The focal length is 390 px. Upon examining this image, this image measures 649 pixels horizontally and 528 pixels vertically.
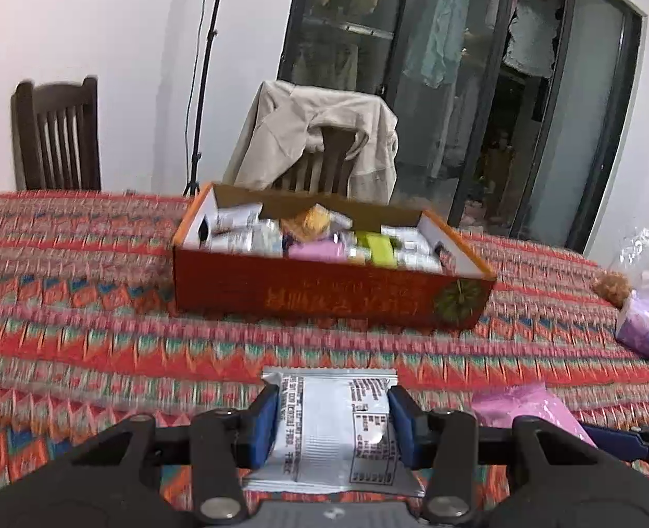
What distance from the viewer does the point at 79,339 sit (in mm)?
283

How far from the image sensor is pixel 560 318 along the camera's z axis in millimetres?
474

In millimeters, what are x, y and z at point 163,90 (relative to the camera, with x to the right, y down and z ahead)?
(-783, -861, 1655)

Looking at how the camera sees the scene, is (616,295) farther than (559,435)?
Yes

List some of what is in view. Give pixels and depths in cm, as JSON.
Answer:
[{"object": "silver packet", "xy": [331, 431], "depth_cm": 12.0}, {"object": "orange box", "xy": [334, 295], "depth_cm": 36.4}]

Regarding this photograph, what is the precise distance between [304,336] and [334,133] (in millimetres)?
1054

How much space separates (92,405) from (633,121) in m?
3.091

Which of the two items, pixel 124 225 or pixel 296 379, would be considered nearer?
pixel 296 379

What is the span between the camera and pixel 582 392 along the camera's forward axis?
0.327m

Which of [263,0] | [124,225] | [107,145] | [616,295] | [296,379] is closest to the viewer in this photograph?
[296,379]

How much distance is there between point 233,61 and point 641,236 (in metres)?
1.757

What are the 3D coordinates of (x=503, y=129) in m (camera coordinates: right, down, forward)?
(1.768, -1.382, 3.447)

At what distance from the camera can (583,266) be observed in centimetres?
73.6

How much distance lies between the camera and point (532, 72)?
2.480m

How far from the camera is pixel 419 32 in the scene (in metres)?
2.133

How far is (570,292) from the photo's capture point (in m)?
0.574

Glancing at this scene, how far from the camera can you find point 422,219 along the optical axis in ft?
1.882

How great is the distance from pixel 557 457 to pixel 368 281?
289mm
